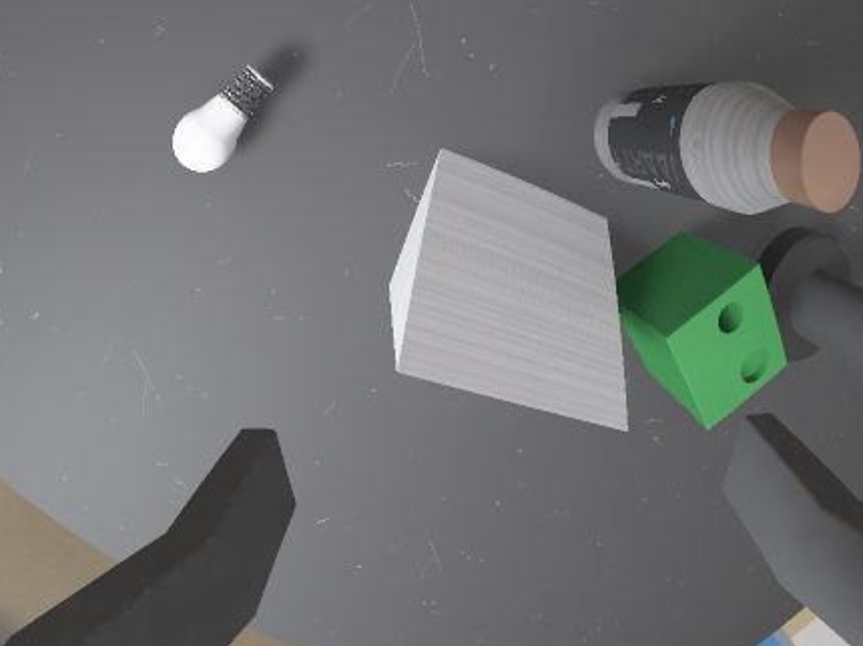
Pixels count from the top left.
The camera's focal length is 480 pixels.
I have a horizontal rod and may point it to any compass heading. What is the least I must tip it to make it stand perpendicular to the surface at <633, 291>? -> 0 deg
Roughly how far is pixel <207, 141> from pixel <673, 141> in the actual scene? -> 171 millimeters
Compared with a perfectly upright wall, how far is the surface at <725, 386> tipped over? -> 90 deg
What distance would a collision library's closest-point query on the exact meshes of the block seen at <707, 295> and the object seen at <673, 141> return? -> 33 millimeters
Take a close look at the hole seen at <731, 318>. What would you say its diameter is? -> 15 millimeters
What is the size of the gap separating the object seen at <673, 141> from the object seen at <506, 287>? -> 21 millimeters
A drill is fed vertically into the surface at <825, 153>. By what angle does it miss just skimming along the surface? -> 90 deg
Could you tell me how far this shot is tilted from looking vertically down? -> 22 deg
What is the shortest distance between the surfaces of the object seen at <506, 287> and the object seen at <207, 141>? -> 75 millimeters
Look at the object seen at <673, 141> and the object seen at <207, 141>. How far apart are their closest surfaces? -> 142 millimeters
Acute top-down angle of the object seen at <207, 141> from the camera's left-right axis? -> 43 deg
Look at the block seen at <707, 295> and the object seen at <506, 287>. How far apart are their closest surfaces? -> 15 millimeters
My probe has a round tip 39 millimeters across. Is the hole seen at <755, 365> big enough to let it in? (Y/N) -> N
